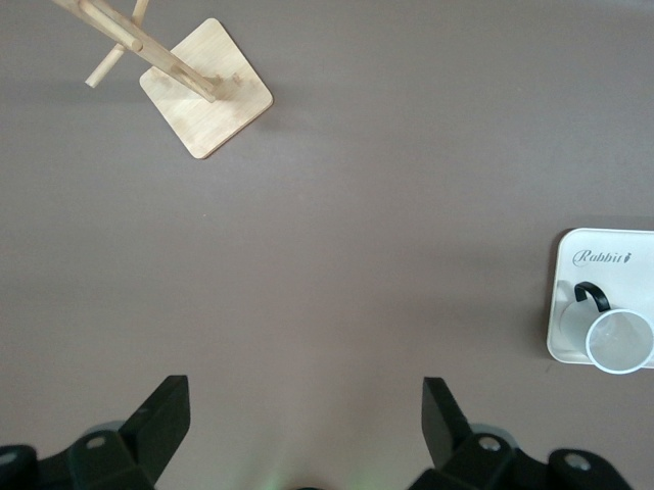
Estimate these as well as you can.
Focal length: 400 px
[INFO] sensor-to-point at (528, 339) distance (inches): 25.5
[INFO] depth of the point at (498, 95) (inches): 23.7
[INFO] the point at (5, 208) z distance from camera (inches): 26.9
